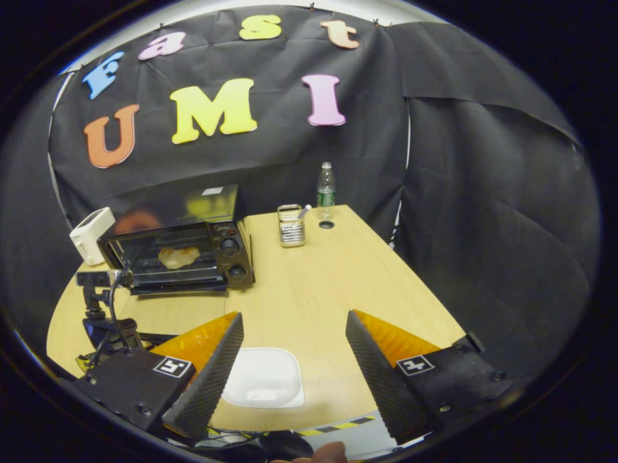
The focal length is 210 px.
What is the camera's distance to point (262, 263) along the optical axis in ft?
1.661

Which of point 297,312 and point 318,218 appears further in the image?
point 318,218

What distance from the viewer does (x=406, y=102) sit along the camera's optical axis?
781 mm

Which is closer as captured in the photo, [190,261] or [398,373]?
[398,373]

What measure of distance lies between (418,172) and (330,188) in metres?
0.547

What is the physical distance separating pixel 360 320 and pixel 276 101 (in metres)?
0.876

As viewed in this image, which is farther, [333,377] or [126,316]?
[126,316]

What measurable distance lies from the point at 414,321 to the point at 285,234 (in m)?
0.420

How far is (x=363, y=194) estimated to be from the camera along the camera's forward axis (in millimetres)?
976

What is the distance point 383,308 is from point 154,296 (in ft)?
1.747

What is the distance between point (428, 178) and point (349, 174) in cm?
39.7

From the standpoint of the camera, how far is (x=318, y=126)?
0.761m

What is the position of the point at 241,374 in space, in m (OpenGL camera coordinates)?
(-0.102, -0.263, -0.240)

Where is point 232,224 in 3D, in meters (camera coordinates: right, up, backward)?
(-0.138, 0.014, -0.354)

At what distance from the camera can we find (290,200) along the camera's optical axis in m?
0.883

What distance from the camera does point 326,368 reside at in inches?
10.31

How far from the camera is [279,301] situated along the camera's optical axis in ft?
1.306

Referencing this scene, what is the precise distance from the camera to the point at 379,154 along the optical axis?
894mm

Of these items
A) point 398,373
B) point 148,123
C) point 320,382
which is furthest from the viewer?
point 148,123

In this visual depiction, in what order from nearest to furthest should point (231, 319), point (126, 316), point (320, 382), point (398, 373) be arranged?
1. point (398, 373)
2. point (231, 319)
3. point (320, 382)
4. point (126, 316)

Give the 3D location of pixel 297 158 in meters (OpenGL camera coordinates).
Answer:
(-0.045, 0.344, -0.805)

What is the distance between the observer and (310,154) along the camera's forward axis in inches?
31.98

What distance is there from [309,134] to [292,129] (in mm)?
74
